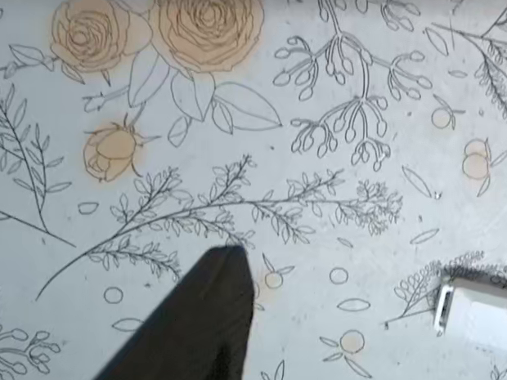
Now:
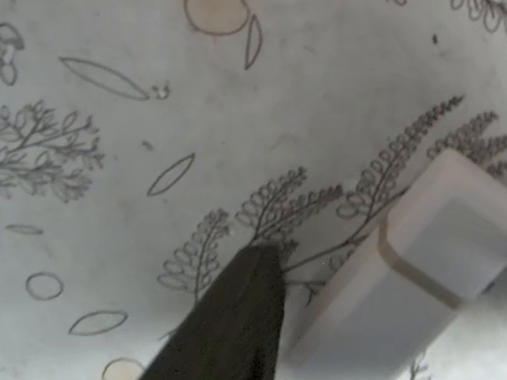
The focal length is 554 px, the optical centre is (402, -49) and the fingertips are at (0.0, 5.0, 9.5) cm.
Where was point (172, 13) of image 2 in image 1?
[457, 162]
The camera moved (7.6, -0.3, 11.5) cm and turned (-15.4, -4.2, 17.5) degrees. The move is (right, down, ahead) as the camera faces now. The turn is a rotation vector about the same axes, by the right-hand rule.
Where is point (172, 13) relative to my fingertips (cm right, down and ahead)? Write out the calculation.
Same point in image 1: (457, 162)
Lens distortion: small
Corrected for the turn = (457, 162) rotated by (15.4, 4.2, -17.5) degrees = (530, -23)
Shift in x = 530 - 172 = 358 px
Pixels from centre = 530 - 402 = 128 px
Depth = (focal length * move right - pixels from centre * move ahead) / shift = (554 * 7.6 - 128 * 11.5) / 358 = (4210.4 - 1472) / 358 = 2738.4 / 358 = 7.6 cm
Right of the camera = (x - centre x) * depth / focal length = (172 - 402) * 7.6 / 554 = -3.2 cm
Down from the camera = (y - centre y) * depth / focal length = (13 - (-49)) * 7.6 / 554 = 0.9 cm
From the fingertips = (right, down, depth) - fingertips = (-3.2, 0.9, 7.6) - (0.0, 5.0, 9.5) = (-3.2, -4.1, -1.9) cm
Would the fingertips close on that exact spot? no
